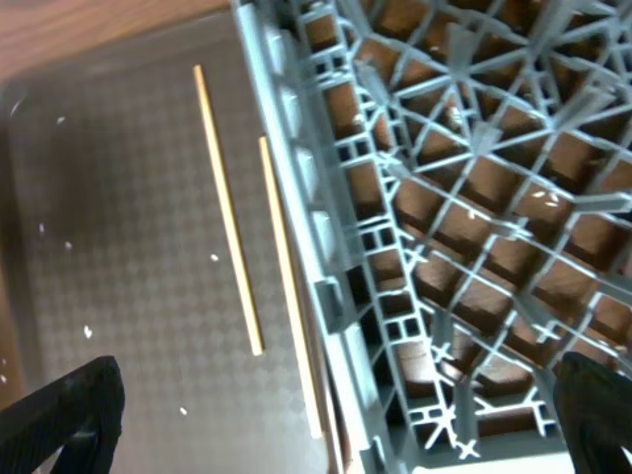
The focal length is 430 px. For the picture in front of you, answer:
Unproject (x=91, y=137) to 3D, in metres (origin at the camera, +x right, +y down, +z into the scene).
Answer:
(-0.200, -0.089, 0.392)

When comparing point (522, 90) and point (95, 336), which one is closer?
point (522, 90)

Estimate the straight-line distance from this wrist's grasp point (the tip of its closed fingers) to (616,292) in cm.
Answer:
21.4

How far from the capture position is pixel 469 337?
0.987 feet

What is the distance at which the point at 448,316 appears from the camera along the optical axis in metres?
0.281

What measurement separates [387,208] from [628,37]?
7.25 inches

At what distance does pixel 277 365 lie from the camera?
1.141 feet

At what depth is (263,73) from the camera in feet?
0.777

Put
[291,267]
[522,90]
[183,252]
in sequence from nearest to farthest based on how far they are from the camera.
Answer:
[522,90] → [291,267] → [183,252]

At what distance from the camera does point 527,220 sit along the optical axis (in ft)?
0.935

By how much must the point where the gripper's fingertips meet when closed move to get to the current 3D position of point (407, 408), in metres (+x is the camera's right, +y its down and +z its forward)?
(0.061, 0.090, 0.211)

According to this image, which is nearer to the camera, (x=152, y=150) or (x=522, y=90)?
(x=522, y=90)

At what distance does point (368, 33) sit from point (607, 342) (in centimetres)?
27.0

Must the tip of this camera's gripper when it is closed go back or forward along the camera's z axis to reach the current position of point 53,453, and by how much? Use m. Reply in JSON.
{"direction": "back", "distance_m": 0.023}

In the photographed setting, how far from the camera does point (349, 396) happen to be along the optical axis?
0.232m

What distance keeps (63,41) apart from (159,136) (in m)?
0.137

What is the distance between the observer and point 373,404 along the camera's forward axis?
252 millimetres

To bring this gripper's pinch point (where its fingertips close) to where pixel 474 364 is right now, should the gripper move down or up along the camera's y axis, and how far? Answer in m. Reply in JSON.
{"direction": "down", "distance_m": 0.057}

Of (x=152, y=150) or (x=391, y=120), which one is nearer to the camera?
(x=391, y=120)

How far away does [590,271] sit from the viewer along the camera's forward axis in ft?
0.864

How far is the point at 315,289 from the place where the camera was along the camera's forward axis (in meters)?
0.234

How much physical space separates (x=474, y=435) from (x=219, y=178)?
0.851ft

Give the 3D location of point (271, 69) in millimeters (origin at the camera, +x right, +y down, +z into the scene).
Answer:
(-24, -95, 242)

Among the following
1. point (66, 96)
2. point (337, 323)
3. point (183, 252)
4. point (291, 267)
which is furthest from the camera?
point (66, 96)

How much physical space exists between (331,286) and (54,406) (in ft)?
0.602

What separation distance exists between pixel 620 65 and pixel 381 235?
7.32 inches

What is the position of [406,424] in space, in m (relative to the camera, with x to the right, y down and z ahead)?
(0.065, 0.135, 0.305)
